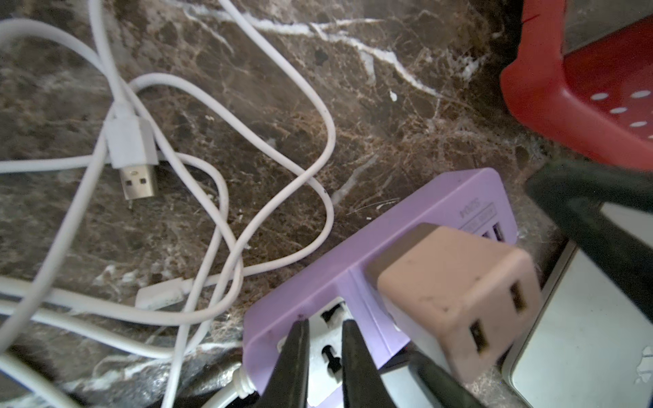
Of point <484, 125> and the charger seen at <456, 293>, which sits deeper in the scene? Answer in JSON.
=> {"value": "point <484, 125>"}
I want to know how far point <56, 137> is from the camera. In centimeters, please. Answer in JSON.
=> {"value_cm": 9.5}
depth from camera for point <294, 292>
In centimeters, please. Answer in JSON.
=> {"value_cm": 10.8}
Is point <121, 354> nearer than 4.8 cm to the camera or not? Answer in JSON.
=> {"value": false}
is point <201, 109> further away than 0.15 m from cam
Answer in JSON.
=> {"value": false}
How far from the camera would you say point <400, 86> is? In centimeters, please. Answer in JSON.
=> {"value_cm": 14.5}
